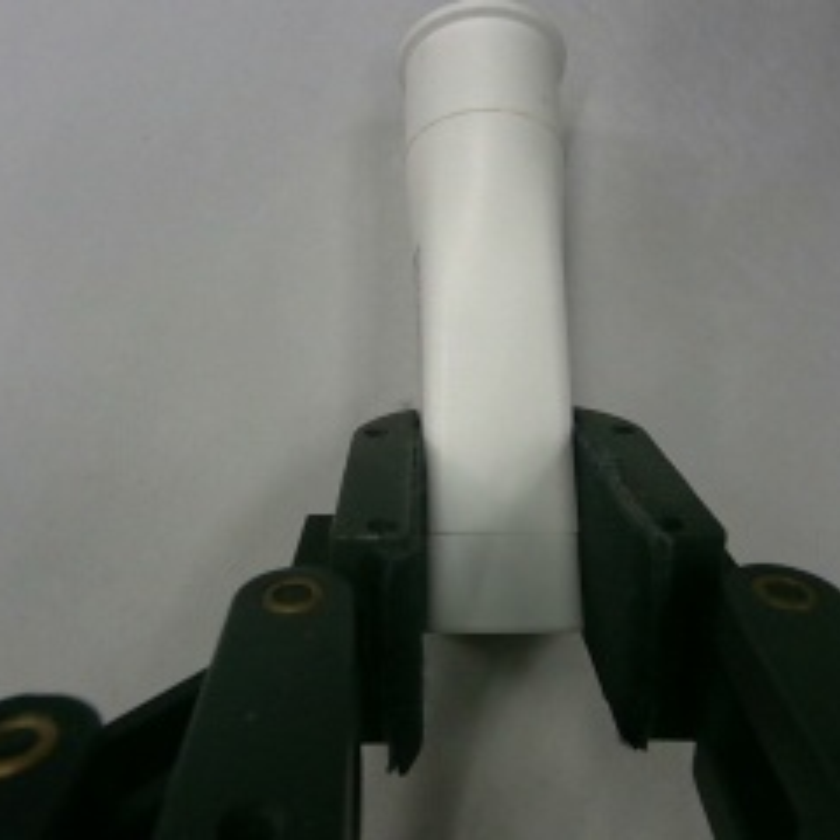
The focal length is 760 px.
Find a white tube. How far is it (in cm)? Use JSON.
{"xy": [484, 50], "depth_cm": 9.2}
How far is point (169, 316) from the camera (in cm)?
12.6
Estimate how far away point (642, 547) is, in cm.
7.0
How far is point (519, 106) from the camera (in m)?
0.092
